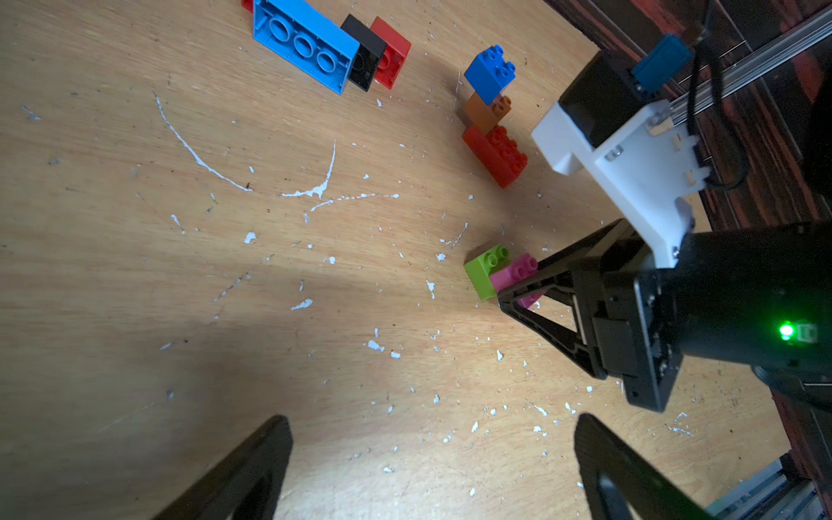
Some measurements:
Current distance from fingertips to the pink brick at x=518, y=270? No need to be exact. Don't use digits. Thirteen centimetres
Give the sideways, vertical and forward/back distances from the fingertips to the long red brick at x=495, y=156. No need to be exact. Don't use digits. Seven centimetres to the right, five centimetres up and twenty-three centimetres forward
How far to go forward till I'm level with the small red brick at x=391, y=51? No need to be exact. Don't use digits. Twenty-two centimetres
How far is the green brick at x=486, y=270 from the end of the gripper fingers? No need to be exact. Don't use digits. Fourteen centimetres
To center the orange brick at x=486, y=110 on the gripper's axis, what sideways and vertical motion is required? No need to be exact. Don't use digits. Five centimetres to the right and eight centimetres up
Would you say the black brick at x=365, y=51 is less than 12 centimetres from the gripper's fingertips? No
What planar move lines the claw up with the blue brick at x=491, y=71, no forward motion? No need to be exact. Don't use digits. Five centimetres to the right and eleven centimetres up
